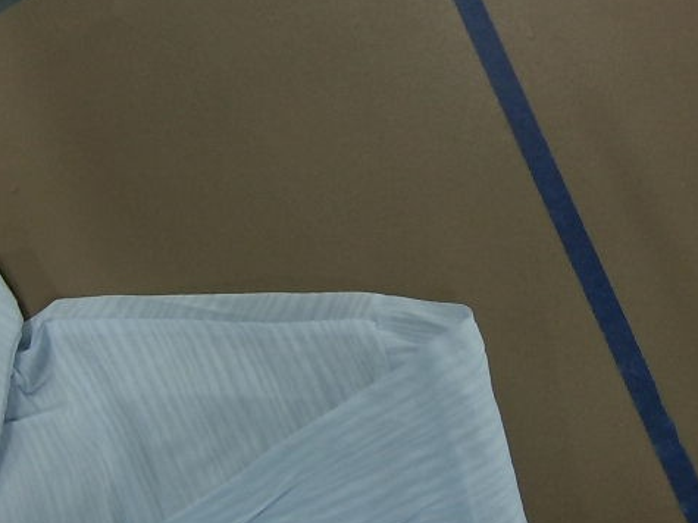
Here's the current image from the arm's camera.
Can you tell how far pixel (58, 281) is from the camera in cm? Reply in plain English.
30.5 centimetres, roughly.
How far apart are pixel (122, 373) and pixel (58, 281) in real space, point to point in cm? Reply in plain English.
Around 5.3 centimetres.
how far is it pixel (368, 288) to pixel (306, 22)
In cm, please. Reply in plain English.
Roughly 11.5 centimetres in a straight line.
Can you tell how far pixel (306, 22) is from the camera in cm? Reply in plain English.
Around 28.8 centimetres.
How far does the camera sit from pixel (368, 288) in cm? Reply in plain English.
It's roughly 27.7 centimetres from the lens.
